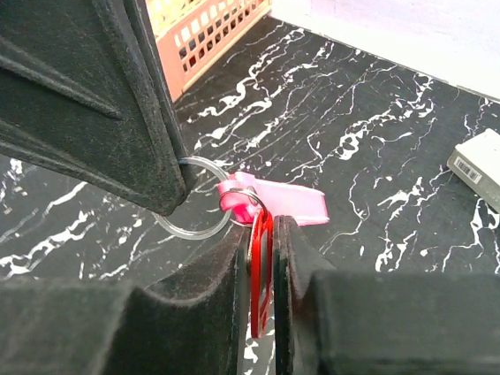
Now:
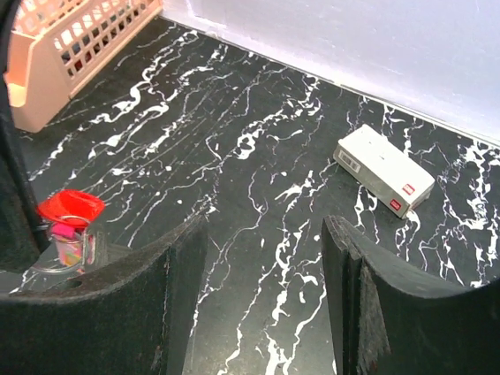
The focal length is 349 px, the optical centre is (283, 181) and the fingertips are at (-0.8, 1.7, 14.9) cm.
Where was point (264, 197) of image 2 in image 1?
[366, 202]
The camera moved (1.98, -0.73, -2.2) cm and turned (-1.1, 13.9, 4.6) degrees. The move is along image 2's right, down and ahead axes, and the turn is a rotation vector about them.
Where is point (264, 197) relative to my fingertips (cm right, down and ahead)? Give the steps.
In image 1: (366, 202)
Lens distortion: small
Corrected for the turn = (366, 202) rotated by (1.1, -13.9, -4.6) degrees = (281, 192)
Parallax in x = 281 − 264 = 17 px
Pixels from centre = 281 − 283 = -2 px
Depth = (focal length × move right − pixels from centre × move ahead) ÷ parallax = (349 × 1.98 − (-2) × (-2.2)) ÷ 17 = (691.02 − 4.4) ÷ 17 = 686.62 ÷ 17 = 40.4 cm
Right of the camera = (x − centre x) × depth ÷ focal length = (264 − 283) × 40.4 ÷ 349 = -2.2 cm
Down from the camera = (y − centre y) × depth ÷ focal length = (197 − 181) × 40.4 ÷ 349 = 1.9 cm
From the fingertips = (right, down, depth) − fingertips = (-2.2, 1.9, 40.4) − (-0.8, 1.7, 14.9) = (-1.4, 0.2, 25.5) cm
Between the fingers? no
